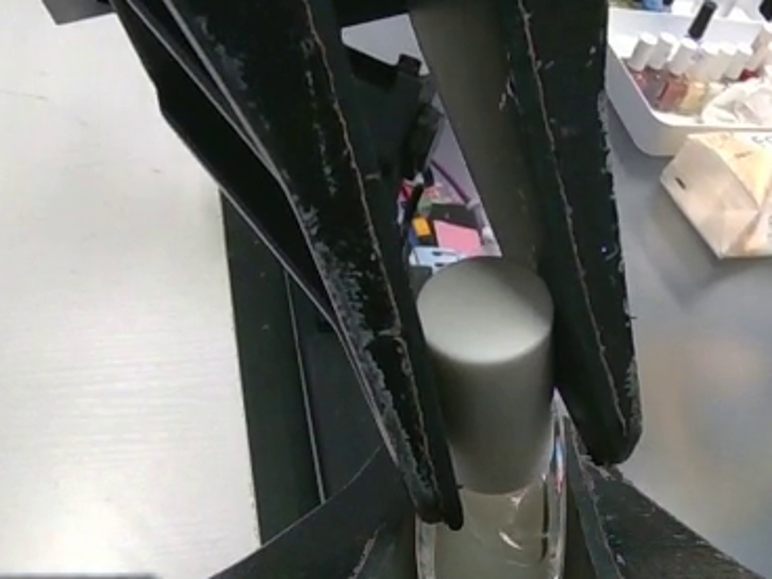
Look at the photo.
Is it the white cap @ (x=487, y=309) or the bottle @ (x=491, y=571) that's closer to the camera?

The white cap

